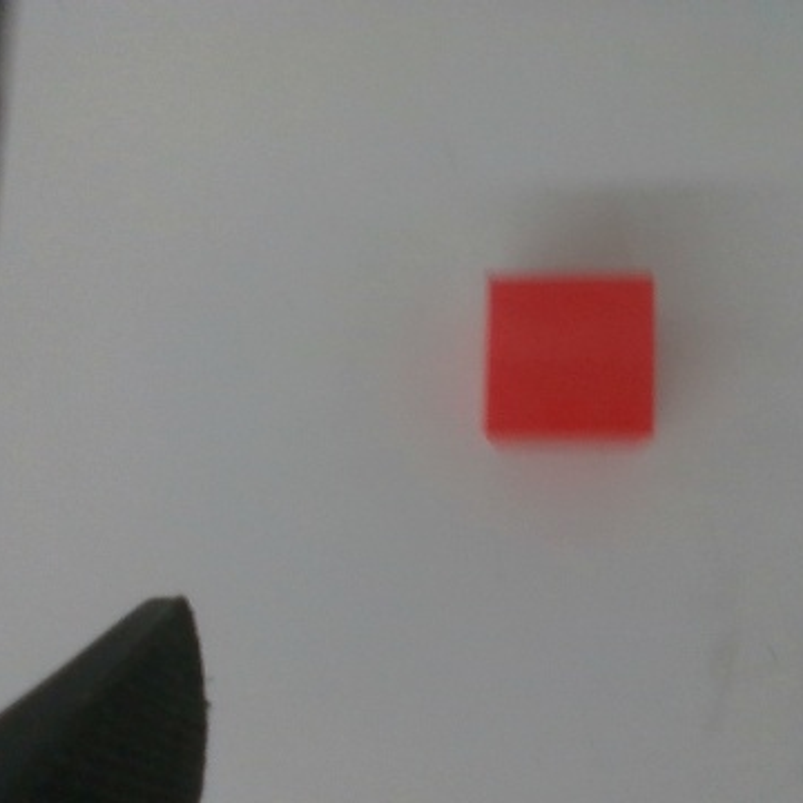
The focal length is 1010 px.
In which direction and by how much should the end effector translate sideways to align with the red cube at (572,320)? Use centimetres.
2.1 cm to the right, approximately.
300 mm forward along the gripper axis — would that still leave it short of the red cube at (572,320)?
no
